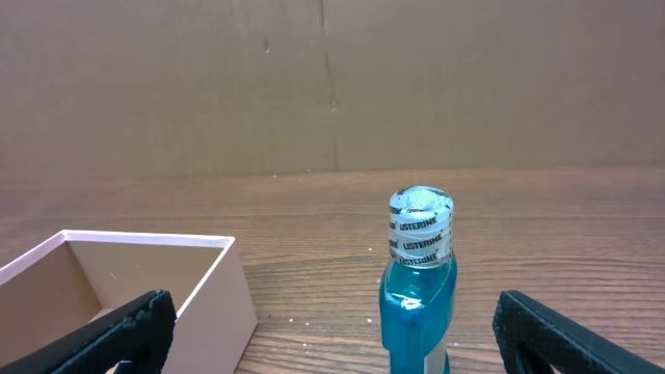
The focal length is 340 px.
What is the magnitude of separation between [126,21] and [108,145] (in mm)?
259

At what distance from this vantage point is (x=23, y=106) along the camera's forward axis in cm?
68.4

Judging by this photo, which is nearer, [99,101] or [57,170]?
[99,101]

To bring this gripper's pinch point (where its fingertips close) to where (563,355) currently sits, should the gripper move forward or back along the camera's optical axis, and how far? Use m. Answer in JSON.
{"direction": "back", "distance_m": 0.028}

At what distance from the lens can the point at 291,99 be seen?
0.590 m

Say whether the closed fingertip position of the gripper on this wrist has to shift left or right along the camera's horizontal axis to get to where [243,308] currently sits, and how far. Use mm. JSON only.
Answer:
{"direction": "left", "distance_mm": 75}

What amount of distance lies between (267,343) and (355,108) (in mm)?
402

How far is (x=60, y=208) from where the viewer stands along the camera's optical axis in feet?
2.051

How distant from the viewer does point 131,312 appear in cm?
7.8

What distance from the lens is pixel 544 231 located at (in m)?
0.412

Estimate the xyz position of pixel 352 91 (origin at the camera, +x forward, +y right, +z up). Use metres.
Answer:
(0.568, 0.039, 0.158)

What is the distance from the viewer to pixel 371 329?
1.016 ft

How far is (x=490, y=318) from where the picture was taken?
307 mm

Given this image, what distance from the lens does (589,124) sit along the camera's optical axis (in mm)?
529

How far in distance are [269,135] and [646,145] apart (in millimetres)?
622

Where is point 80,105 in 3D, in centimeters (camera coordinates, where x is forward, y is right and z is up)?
(66.1, -49.3, 15.9)

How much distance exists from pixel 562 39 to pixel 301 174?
1.520 feet

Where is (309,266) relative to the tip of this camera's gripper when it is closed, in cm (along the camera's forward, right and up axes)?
(30.6, -2.4, -6.1)

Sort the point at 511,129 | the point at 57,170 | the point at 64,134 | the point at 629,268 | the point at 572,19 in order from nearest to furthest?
the point at 629,268, the point at 572,19, the point at 511,129, the point at 64,134, the point at 57,170

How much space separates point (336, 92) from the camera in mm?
573

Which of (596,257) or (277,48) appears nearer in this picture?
(596,257)

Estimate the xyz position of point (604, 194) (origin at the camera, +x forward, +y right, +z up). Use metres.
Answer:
(0.469, 0.386, -0.013)

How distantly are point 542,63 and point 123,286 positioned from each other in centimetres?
62.6

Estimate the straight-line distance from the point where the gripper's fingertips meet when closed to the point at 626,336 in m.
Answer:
0.318

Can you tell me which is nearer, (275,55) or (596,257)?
(596,257)

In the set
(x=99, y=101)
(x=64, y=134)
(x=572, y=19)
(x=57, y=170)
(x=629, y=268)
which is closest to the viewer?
(x=629, y=268)

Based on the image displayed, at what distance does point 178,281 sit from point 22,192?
0.656m
